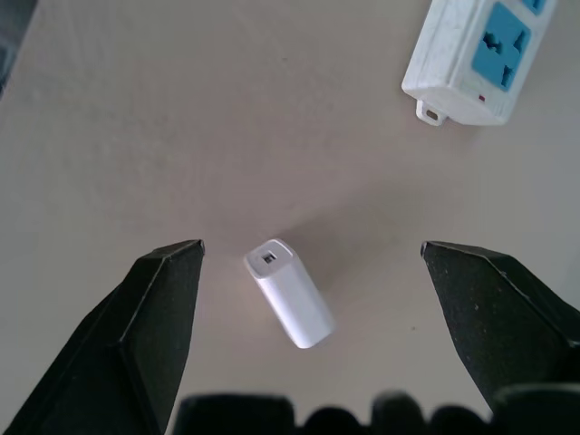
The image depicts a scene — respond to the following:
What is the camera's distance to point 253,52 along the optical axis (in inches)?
7.04

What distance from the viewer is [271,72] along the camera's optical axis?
0.18 m

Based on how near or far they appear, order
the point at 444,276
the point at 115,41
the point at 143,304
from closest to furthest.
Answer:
the point at 143,304, the point at 444,276, the point at 115,41

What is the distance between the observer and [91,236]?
0.544 feet

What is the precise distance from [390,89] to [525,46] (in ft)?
0.24

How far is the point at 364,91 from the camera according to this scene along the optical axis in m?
0.21

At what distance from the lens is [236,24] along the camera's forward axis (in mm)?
172

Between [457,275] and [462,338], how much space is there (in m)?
0.01

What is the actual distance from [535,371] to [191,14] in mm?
181

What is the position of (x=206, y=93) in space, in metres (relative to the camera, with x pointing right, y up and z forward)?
(-0.039, 0.060, 0.174)

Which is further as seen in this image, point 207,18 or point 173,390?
point 207,18

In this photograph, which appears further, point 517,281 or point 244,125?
point 244,125

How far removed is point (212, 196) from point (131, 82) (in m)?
0.06

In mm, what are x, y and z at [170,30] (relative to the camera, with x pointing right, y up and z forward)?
(-52, 86, 163)

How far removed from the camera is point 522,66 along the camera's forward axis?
19.8 cm

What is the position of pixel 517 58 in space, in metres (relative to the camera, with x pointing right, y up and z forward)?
(0.127, 0.087, 0.194)

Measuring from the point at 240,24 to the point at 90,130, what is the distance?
0.09 metres

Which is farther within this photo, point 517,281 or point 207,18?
point 207,18

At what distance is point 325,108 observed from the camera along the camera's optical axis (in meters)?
0.20

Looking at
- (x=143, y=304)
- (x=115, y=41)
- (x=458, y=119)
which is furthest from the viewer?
(x=458, y=119)

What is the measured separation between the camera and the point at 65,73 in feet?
0.49

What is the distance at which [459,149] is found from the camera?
24.6 centimetres
